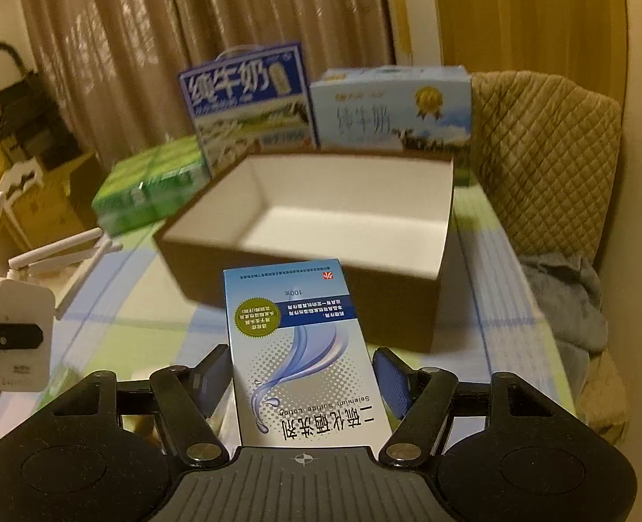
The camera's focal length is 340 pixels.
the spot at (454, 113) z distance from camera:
0.468 metres
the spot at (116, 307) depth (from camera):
0.458 metres
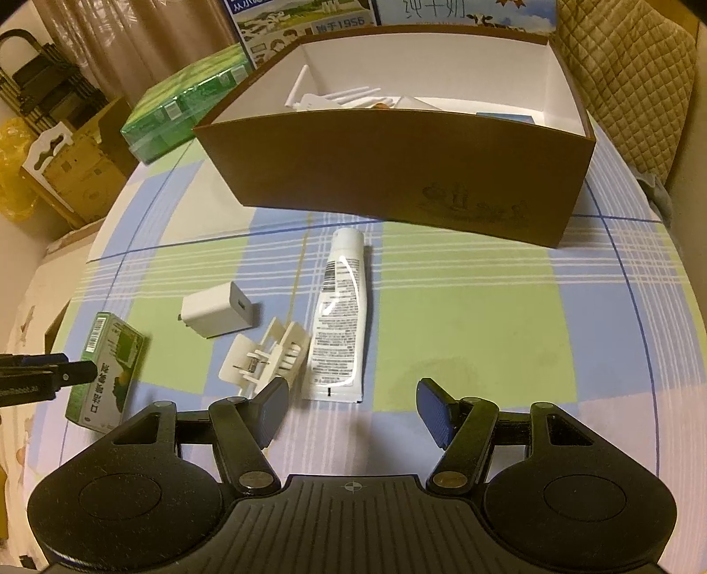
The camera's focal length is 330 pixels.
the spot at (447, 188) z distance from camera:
0.226 metres
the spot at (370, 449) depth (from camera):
0.203 metres
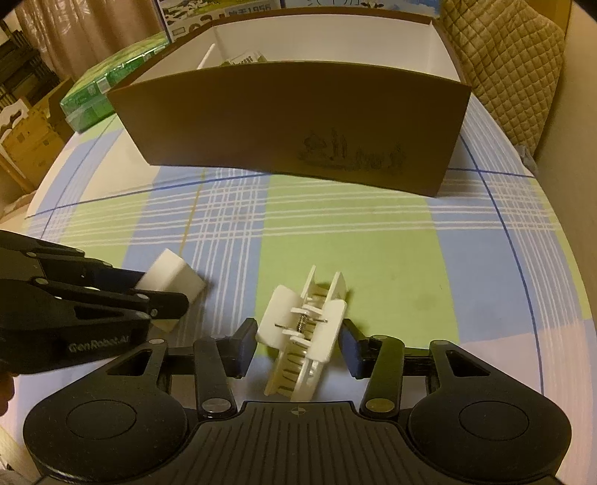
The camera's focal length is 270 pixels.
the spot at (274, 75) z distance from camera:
0.159 metres
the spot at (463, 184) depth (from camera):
0.223 metres
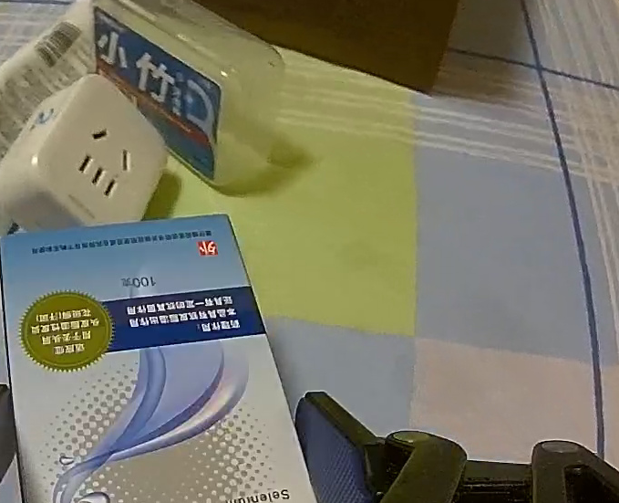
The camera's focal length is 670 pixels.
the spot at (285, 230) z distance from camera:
0.255 metres
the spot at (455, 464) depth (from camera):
0.091 metres
